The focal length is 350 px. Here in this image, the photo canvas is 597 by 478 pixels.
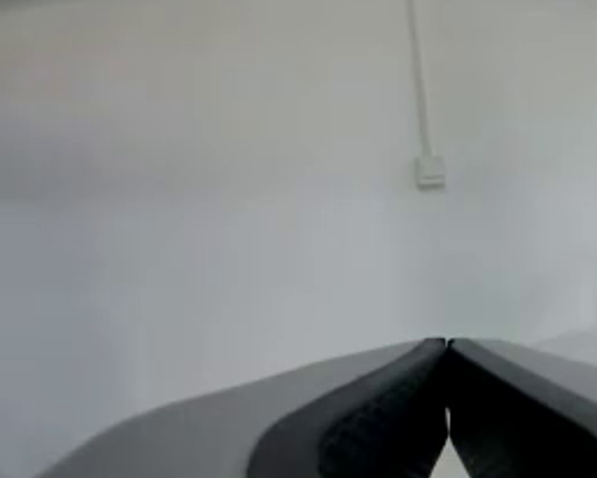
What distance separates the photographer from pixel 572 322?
0.913 meters

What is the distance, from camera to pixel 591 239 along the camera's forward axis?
91.2cm

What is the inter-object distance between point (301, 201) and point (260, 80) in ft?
1.318

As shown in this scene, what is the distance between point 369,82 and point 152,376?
1.085 metres

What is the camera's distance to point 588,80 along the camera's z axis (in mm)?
925

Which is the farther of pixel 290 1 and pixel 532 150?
pixel 290 1

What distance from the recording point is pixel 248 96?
1.064m

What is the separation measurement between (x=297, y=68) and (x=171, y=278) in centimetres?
71.9

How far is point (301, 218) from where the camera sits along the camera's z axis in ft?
3.376

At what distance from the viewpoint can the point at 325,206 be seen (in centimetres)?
102.3

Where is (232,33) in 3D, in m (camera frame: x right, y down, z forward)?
(-0.254, -0.645, 1.080)

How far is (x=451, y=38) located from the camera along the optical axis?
0.997 meters

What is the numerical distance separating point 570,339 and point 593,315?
0.464ft

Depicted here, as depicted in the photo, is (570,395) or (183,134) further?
(183,134)

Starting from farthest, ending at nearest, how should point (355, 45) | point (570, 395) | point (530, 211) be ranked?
point (355, 45), point (530, 211), point (570, 395)

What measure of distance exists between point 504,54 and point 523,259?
29.14 inches

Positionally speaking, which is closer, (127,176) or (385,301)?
(385,301)

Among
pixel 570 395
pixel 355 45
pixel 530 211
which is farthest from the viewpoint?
pixel 355 45

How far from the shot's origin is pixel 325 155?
102.8 cm

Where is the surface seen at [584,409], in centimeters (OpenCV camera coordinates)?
(5.5, 4.0, 5.6)

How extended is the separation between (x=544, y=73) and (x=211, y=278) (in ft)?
4.284

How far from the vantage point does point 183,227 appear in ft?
3.502

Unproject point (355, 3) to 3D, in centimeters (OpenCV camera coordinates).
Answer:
(14.3, -79.7, 103.9)
